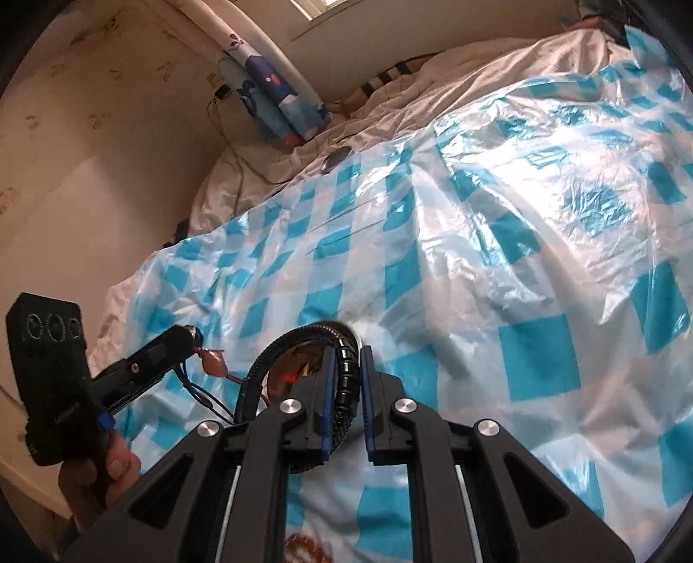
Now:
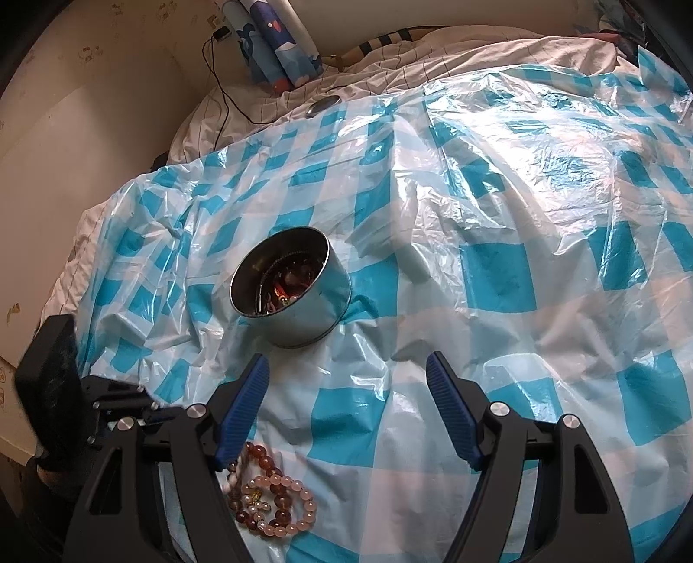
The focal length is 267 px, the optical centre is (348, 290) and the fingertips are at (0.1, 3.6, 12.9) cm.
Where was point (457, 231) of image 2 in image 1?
[495, 311]
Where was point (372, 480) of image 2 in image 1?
out of view
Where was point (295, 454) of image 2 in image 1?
[343, 543]
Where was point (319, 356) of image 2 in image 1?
[362, 454]
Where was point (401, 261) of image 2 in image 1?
[440, 354]
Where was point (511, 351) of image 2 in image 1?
[554, 438]
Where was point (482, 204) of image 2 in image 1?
[518, 270]
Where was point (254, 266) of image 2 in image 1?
[286, 360]
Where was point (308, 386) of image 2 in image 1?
[352, 485]
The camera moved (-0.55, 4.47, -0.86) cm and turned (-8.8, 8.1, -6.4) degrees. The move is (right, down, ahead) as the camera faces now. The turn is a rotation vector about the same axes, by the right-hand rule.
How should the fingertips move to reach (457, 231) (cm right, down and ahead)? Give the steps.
Match in image 1: (495, 311)
Lens distortion: too large to triangulate
Estimated depth ≈ 19.4 cm
Right of the camera ≈ 8.6 cm
Down from the camera ≈ -4.6 cm
Offset = (right, down, depth) − fingertips = (8.6, -4.6, 19.4) − (0.1, 3.6, 12.9) = (8.5, -8.2, 6.5) cm
Between the fingers? no
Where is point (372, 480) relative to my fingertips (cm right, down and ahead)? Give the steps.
Match in image 1: out of view, so can't triangulate
Estimated depth ≈ 12.0 cm
Right of the camera ≈ 1.3 cm
Down from the camera ≈ 10.5 cm
Offset = (right, down, depth) − fingertips = (1.3, 10.5, 12.0) − (0.1, 3.6, 12.9) = (1.2, 6.9, -0.9) cm
Between the fingers? no
